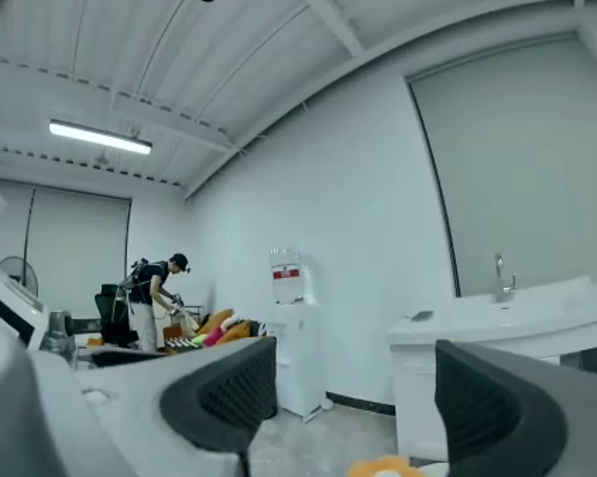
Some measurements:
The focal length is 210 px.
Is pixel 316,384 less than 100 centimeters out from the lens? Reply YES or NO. NO
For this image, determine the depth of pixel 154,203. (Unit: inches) That's 141 inches.
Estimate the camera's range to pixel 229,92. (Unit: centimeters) 193 centimeters.
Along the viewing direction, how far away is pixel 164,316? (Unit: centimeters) Looks like 310 centimeters.
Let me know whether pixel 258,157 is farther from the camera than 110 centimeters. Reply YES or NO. YES
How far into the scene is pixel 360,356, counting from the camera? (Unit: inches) Looks like 53 inches.
